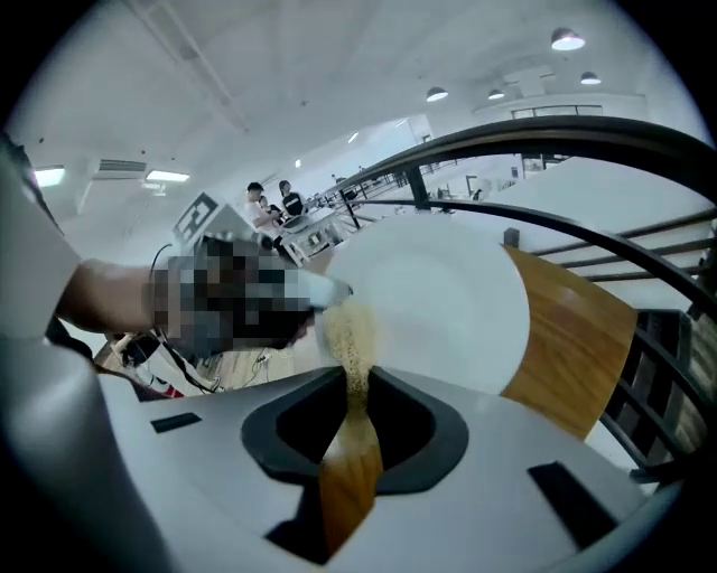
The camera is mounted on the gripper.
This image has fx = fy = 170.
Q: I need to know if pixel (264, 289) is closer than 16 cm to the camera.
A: yes
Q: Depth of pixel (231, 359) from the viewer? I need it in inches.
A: 74 in from the camera.
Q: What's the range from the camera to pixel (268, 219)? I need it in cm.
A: Roughly 213 cm.
